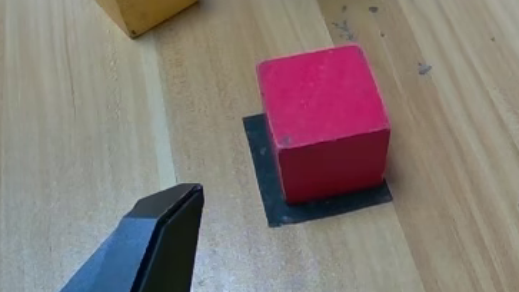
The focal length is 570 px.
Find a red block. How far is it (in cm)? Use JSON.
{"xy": [325, 110], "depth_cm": 19.2}
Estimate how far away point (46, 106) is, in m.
0.24
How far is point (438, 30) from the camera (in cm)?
26.3
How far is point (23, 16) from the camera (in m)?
0.27
